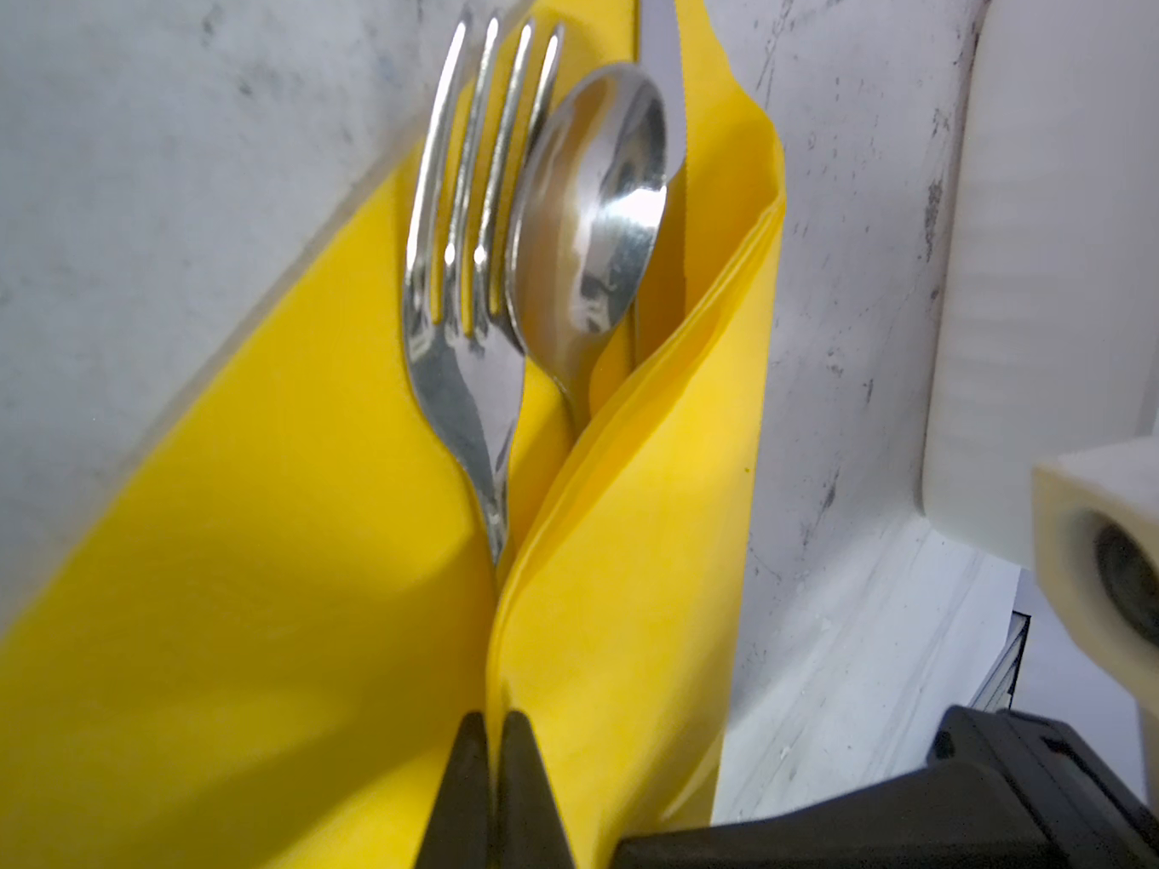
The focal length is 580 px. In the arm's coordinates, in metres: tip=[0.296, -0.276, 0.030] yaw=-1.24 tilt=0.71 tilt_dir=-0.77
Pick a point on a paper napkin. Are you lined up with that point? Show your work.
Paper napkin: at (244, 581)
Going straight down, the gripper lands at: (451, 714)
Gap right in the picture ≈ -0.034 m
Gap up in the picture ≈ 0.033 m
Picture right, in the arm's axes = (cos(yaw), sin(yaw)) = (cos(-1.24), sin(-1.24)) = (0.325, -0.946)
Picture up, in the arm's axes = (-sin(yaw), cos(yaw)) = (0.946, 0.325)
Move = gap right × picture right + gap up × picture up = -0.034 × (0.325, -0.946) + 0.033 × (0.946, 0.325) = (0.020, 0.043) m
New position = tip + move = (0.296, -0.276) + (0.020, 0.043) = (0.316, -0.233) m
Length of the move = √(0.020² + 0.043²) = 0.047 m
Lined up (within 0.02 m)? 0.047 ≥ 0.02, so no
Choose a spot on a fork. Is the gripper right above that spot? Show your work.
Fork: at (464, 271)
Going straight down, the gripper lands at: (451, 714)
Gap right in the picture ≈ 0.001 m
Gap up in the picture ≈ 0.073 m
Picture right, in the arm's axes = (cos(yaw), sin(yaw)) = (cos(-1.24), sin(-1.24)) = (0.325, -0.946)
Picture up, in the arm's axes = (-sin(yaw), cos(yaw)) = (0.946, 0.325)
Move = gap right × picture right + gap up × picture up = 0.001 × (0.325, -0.946) + 0.073 × (0.946, 0.325) = (0.069, 0.023) m
New position = tip + move = (0.296, -0.276) + (0.069, 0.023) = (0.365, -0.253) m
Length of the move = √(0.069² + 0.023²) = 0.073 m
Lined up (within 0.02 m)? 0.073 ≥ 0.02, so no
